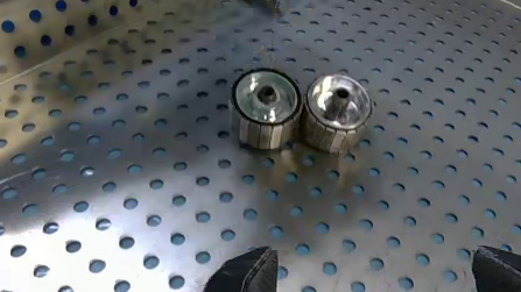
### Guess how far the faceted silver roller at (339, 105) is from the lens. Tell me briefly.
In camera coordinates, the faceted silver roller at (339, 105) has a depth of 22.8 cm.

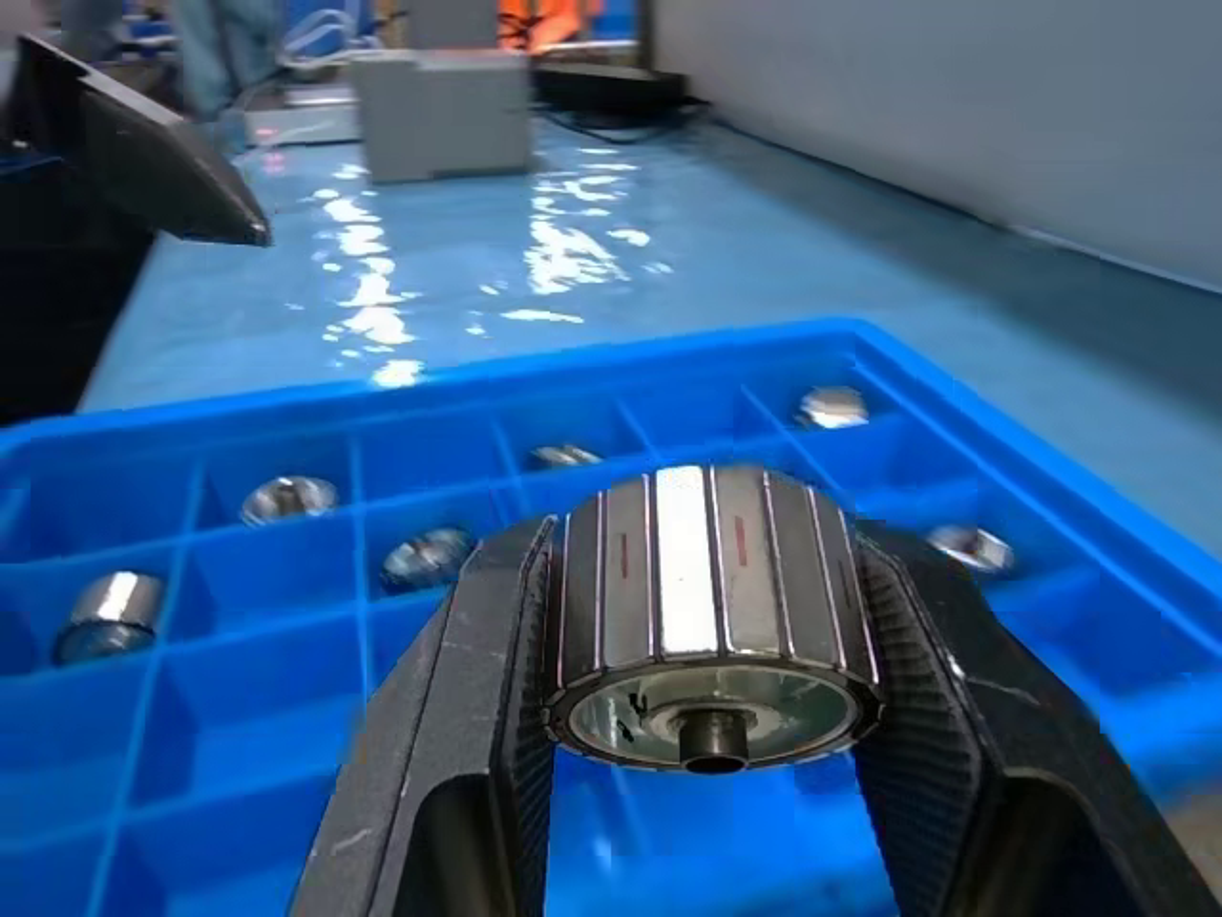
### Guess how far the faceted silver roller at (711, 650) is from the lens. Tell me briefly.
In camera coordinates, the faceted silver roller at (711, 650) has a depth of 6.9 cm.

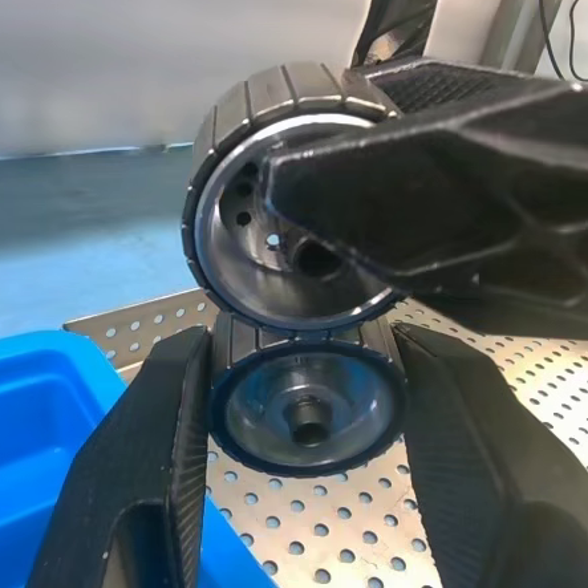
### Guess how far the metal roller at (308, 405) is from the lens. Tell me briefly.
In camera coordinates, the metal roller at (308, 405) has a depth of 8.4 cm.

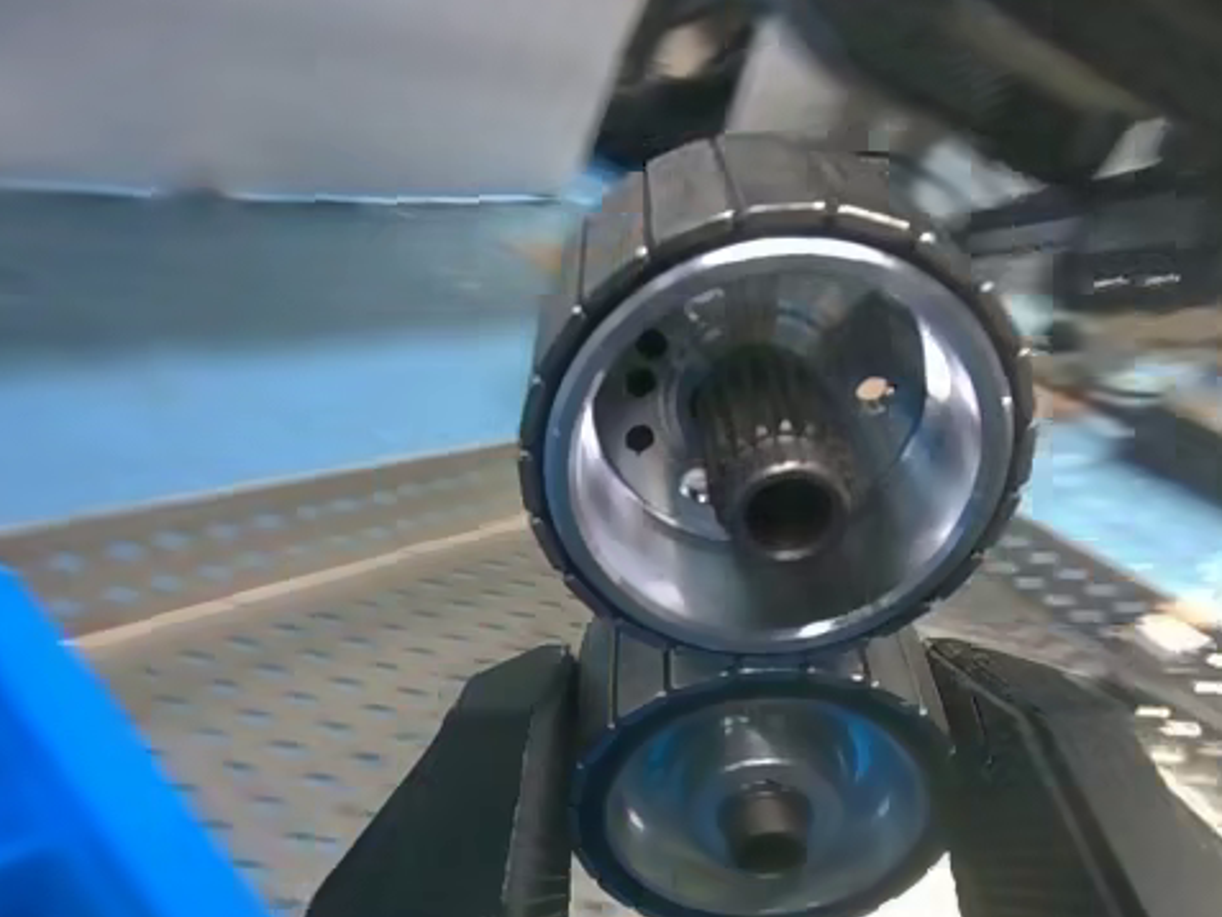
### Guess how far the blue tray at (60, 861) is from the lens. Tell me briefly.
In camera coordinates, the blue tray at (60, 861) has a depth of 18.6 cm.

